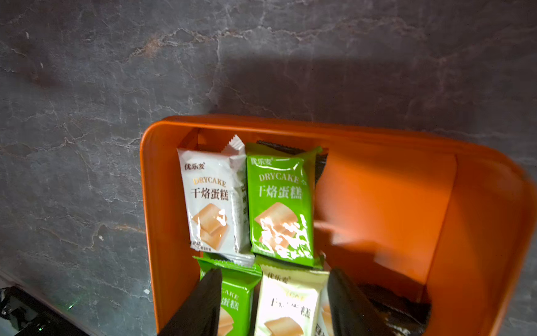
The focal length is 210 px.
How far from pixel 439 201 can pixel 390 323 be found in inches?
3.28

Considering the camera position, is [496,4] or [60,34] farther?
[60,34]

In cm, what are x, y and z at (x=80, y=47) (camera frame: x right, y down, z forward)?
(-18.1, -10.8, 20.1)

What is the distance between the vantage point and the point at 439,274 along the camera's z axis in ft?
0.430

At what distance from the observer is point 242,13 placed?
0.147 metres

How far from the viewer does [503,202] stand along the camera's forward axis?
8.7 cm

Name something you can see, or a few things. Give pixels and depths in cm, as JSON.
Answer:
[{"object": "storage box", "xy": [478, 239], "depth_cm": 9.9}, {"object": "cookies", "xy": [281, 203], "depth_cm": 13.8}]

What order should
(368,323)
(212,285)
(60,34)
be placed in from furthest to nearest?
(60,34) > (212,285) > (368,323)

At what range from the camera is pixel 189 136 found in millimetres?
166

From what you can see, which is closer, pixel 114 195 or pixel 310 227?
pixel 310 227

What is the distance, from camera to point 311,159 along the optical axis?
131 millimetres

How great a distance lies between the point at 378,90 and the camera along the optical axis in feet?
0.432

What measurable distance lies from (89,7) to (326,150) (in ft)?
0.790

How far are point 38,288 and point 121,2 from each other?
16.58 inches

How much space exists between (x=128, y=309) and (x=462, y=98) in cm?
39.1

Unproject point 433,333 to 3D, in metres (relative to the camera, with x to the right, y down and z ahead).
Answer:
(0.103, 0.096, 0.128)

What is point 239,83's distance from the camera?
15.9 cm

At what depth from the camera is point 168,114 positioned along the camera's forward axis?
0.187 m
